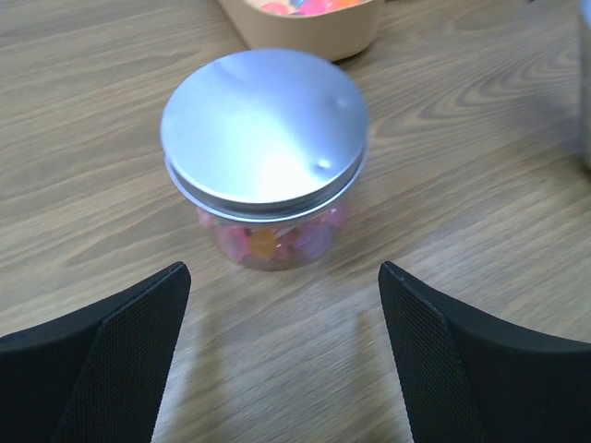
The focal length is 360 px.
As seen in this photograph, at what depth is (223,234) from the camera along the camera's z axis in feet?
0.564

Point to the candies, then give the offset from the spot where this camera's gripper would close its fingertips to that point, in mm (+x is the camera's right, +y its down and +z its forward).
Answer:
[268, 242], offset (-7, -11, 15)

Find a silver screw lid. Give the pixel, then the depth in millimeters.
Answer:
(266,125), 141 millimeters

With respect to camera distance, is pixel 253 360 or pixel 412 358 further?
pixel 253 360

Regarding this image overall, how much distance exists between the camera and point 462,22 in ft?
0.964

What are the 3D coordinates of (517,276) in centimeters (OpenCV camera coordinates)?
(11.3, 2.6, 18.4)

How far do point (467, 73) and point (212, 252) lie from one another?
0.731 ft

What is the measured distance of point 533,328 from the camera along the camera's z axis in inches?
6.75

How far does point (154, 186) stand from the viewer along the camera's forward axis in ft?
0.680

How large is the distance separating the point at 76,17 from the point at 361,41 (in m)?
0.228

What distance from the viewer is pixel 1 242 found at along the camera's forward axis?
0.188 m

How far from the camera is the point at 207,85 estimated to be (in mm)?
151

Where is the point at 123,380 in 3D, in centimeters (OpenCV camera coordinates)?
(-4.6, 4.1, 9.5)

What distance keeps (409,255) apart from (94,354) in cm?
15.1

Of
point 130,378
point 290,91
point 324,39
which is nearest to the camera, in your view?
point 130,378

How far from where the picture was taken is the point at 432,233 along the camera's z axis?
0.196m

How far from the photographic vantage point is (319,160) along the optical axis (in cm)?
13.3

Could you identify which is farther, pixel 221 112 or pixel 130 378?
pixel 221 112

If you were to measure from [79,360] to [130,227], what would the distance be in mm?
128
